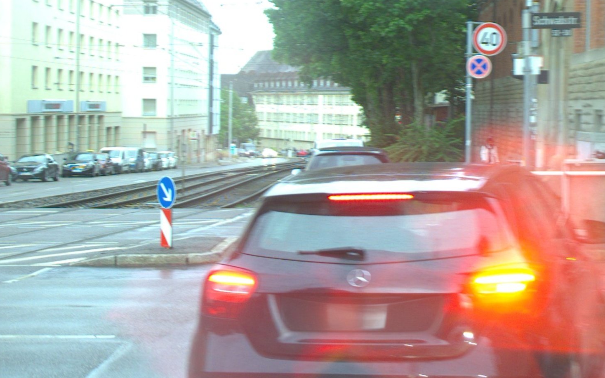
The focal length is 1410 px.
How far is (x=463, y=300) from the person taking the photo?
229 inches

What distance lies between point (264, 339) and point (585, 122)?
30.0 meters

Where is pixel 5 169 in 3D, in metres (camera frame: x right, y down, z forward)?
(-12.48, -0.80, 59.66)

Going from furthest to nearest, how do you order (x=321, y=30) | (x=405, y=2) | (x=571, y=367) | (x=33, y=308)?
(x=321, y=30)
(x=405, y=2)
(x=33, y=308)
(x=571, y=367)

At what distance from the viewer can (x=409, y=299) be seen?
582 centimetres

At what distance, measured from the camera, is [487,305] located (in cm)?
579

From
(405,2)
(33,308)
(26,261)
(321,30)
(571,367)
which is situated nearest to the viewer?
(571,367)

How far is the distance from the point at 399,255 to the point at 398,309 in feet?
0.78

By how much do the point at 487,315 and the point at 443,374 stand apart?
0.31 m

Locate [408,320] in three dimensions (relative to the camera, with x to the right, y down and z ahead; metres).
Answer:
(0.44, 0.53, 5.79)

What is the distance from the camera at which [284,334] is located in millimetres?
5867

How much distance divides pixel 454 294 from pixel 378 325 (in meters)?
0.36

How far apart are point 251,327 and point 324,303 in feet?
1.11

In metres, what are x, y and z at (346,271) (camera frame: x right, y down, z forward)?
(0.18, 0.33, 5.77)

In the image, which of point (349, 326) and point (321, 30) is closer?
point (349, 326)

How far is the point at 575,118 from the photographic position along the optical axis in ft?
128

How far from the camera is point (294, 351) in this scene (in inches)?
232

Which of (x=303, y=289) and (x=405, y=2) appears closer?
(x=303, y=289)

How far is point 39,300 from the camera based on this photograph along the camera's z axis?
14.0m

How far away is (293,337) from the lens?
19.4 feet

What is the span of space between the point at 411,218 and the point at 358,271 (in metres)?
0.31

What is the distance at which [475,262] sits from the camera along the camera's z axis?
230 inches

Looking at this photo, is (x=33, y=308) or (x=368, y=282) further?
(x=33, y=308)
